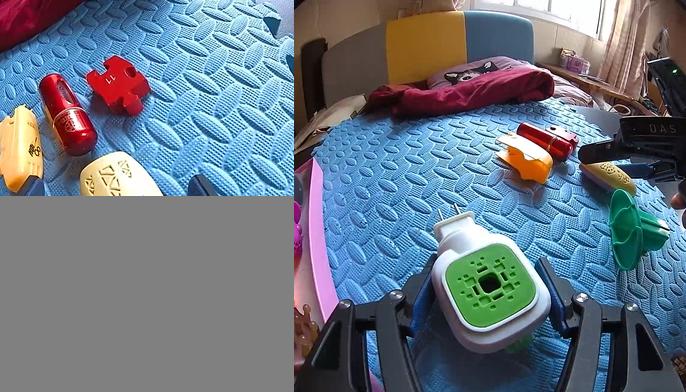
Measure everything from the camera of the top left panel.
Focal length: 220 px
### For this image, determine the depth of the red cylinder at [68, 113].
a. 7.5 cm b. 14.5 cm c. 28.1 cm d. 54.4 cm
b

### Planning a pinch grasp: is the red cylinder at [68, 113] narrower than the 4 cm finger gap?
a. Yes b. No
a

